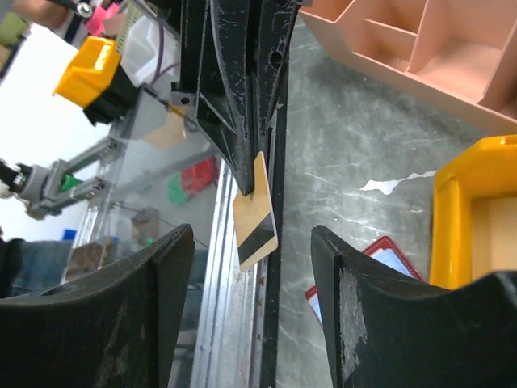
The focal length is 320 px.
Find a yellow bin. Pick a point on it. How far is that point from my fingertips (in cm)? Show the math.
Where the fingertips would meet: at (257, 227), depth ≈ 14.9 cm
Yellow bin: at (89, 74), depth ≈ 73.6 cm
Ahead = object depth - fingertip depth = 73.6 - 14.9 = 58.7 cm
Right of the fingertips ≈ -40.7 cm
Down from the fingertips ≈ -29.0 cm
Distance = √(ahead² + right² + down²) = √(58.7² + (-40.7)² + (-29.0)²) = 77.1 cm
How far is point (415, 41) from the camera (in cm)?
30.1
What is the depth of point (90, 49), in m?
0.790
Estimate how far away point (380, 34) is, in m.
0.347
